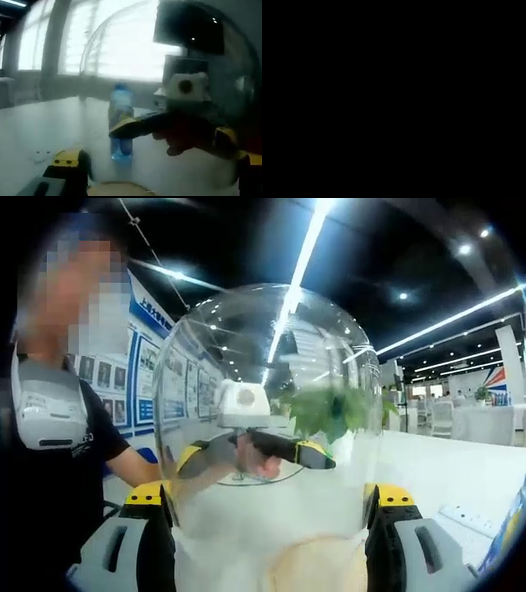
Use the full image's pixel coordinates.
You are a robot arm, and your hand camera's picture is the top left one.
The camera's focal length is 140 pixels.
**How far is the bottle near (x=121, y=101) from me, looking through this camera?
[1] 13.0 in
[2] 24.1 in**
1

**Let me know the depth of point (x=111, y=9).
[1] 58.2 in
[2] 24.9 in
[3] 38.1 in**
1

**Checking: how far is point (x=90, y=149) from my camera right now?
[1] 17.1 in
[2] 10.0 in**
1

